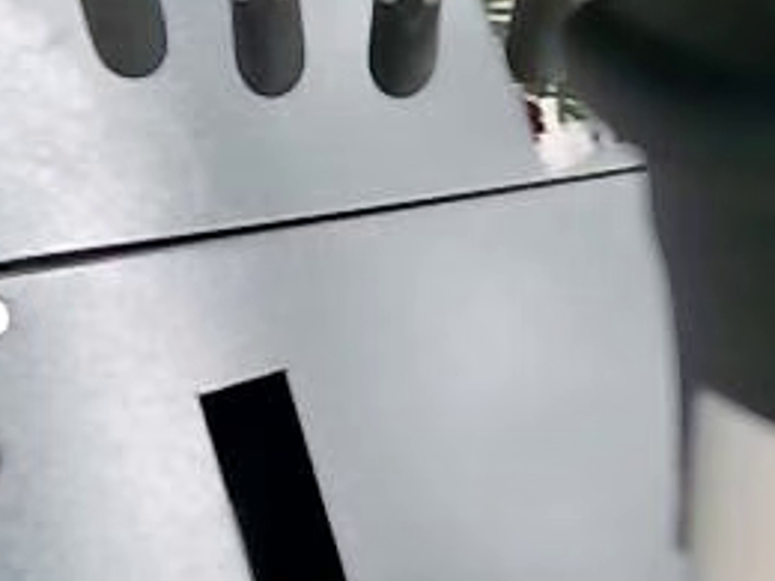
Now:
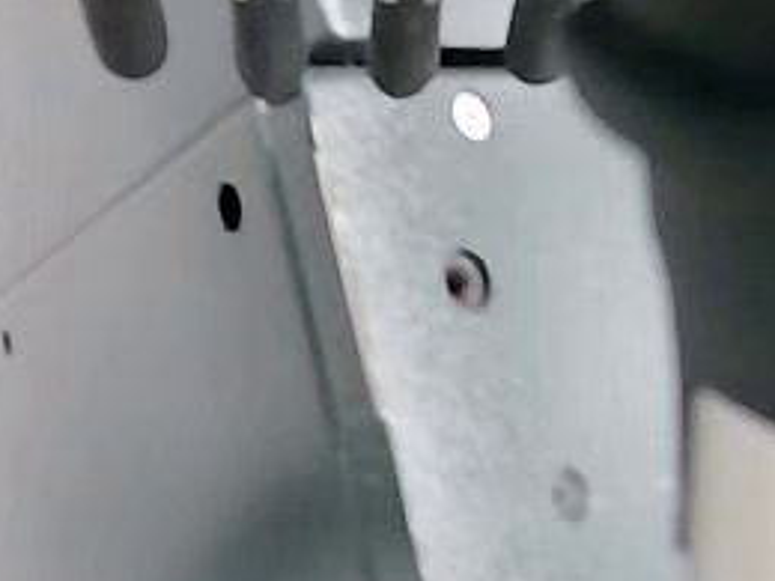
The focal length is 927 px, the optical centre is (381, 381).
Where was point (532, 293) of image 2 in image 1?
[45, 459]
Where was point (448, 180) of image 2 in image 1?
out of view
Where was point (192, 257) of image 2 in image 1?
out of view
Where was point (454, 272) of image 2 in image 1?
out of view
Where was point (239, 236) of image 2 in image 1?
out of view
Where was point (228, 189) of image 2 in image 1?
out of view
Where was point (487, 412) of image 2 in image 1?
out of view
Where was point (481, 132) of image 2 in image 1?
out of view
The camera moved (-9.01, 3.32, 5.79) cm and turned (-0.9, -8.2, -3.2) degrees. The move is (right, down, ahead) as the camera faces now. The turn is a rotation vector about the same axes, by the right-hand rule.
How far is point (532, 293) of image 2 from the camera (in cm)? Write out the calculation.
In image 1: (45, 459)
Lens distortion: small
Corrected for the turn = (45, 459) rotated by (0.9, 8.2, 3.2) degrees = (186, 427)
Shift in x = 186 − 532 = -346 px
Pixels from centre = 186 − 381 = -195 px
Depth = (focal length × move right − pixels from centre × move ahead) / shift = (927 × (-9.01) − (-195) × 5.79) / (-346) = (-8352.27 − (-1129.05)) / (-346) = -7223.22 / (-346) = 20.9 cm
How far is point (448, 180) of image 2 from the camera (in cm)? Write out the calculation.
In image 1: out of view, so can't triangulate
Depth by eye ≈ 20.1 cm
